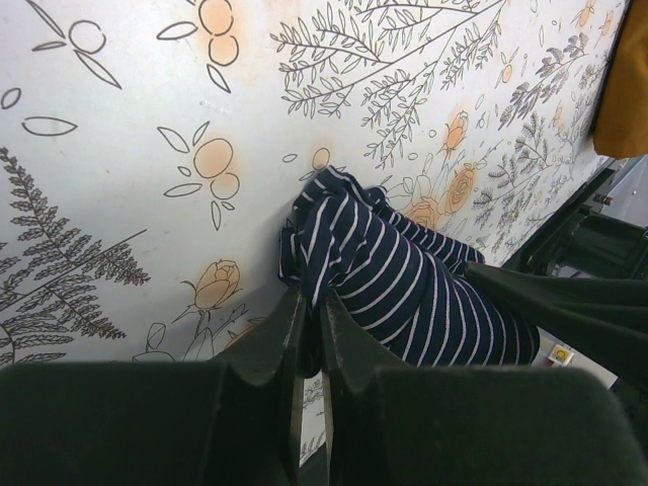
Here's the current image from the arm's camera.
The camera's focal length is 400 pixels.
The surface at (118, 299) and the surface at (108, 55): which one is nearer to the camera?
The surface at (108, 55) sits closer.

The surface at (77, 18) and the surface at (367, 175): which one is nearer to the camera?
The surface at (77, 18) sits closer.

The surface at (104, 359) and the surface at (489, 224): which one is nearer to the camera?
The surface at (104, 359) sits closer.

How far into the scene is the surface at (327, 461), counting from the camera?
Looks like 25.5 centimetres.

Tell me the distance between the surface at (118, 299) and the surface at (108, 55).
Close to 6.4 centimetres.

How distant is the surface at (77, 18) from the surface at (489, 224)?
It comes to 26.1 centimetres.

